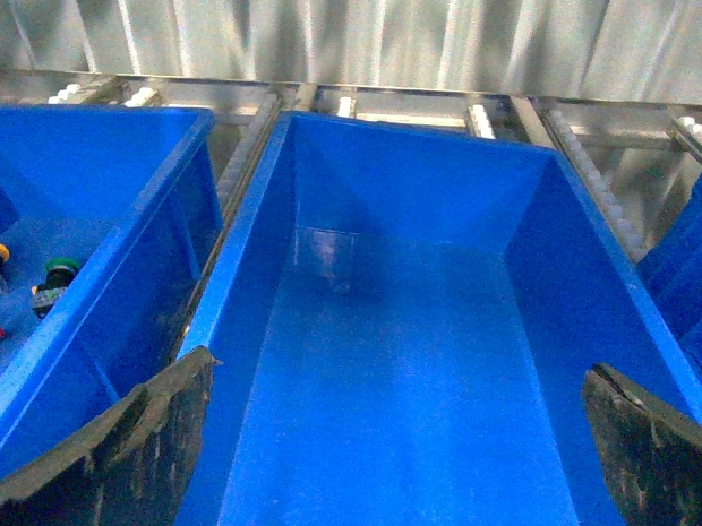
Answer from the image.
Distance of the green-capped switch at column 59, row 274 from camera < 30 in?
a: No b: Yes
Answer: b
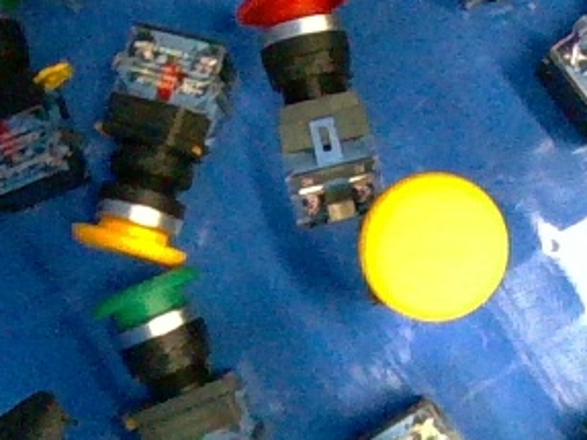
Distance of the green-capped switch at column 160, row 346 from camera < 4.8 in?
a: Yes b: No
Answer: b
